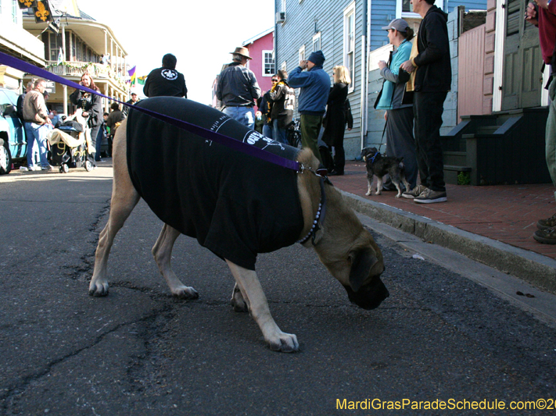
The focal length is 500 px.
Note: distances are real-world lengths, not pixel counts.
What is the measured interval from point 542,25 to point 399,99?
2.85 metres

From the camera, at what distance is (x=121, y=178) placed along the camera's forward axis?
9.62 ft

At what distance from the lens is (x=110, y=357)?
7.18 feet

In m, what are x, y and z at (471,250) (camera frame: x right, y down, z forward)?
(1.58, 0.34, 4.08)

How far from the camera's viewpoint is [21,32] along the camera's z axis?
21.8 m

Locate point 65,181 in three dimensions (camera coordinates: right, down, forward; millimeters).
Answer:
(-3925, -491, 9142)

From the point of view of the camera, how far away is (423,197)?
610cm

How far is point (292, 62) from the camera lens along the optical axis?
26292 mm

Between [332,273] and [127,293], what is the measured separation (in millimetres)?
1321

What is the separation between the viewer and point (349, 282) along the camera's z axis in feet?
8.18

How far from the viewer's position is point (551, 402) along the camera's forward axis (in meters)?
1.92

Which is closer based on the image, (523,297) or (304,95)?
(523,297)

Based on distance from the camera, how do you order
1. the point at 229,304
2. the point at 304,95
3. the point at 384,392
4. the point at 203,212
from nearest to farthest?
1. the point at 384,392
2. the point at 203,212
3. the point at 229,304
4. the point at 304,95

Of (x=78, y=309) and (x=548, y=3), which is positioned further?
(x=548, y=3)

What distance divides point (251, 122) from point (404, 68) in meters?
3.29

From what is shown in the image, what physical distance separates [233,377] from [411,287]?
1.66 meters

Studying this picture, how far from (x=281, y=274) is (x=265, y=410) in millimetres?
1812

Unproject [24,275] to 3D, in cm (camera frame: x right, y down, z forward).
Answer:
(-170, 46, 332)

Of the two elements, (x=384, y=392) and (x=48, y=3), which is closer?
(x=384, y=392)

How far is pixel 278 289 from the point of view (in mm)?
3250

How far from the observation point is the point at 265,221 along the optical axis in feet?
7.48

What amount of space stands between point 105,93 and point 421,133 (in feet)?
103

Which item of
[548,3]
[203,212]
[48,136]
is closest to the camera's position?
[203,212]
